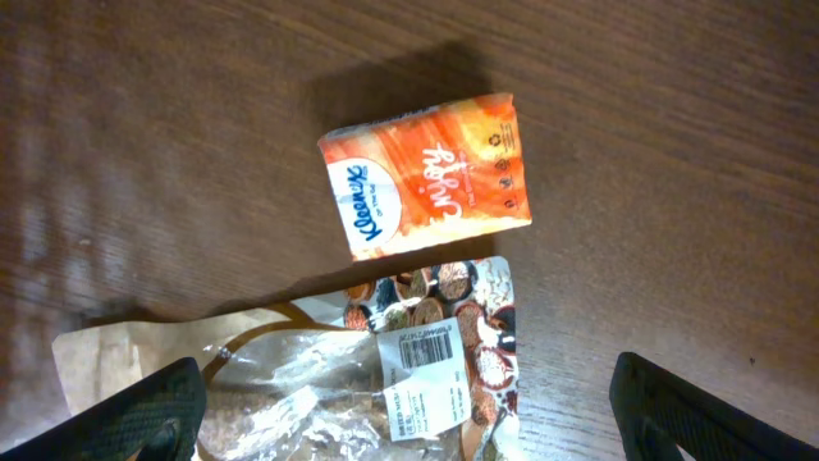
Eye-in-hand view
For a two-finger grasp, how wide is the small orange packet?
Answer:
0.051 m.
Longest side of the small orange packet — how long?
Answer:
0.073 m.
For this image, determine the depth of the small orange packet.
Answer:
0.158 m.
